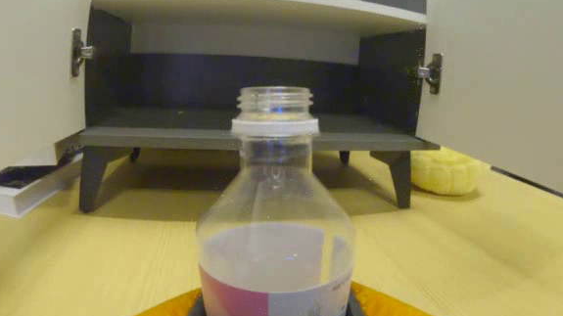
**distance from camera to the surface at (59, 5)? No need to be exact.**
About 22cm from the camera.

**Does the camera see the surface at (26, 57) at a greater distance than the surface at (423, 116)?**
no

**closer one? the surface at (352, 67) / the surface at (99, 209)**
That would be the surface at (99, 209).

**What's the spatial distance between the surface at (480, 239) and the surface at (26, 57)? No need to be exact.**
Just about 60cm.

**What's the range from the camera to the surface at (125, 16)? No need to be exact.**
Maybe 40cm.

**what depth is the surface at (480, 239) at
No need to be exact.**
38cm.

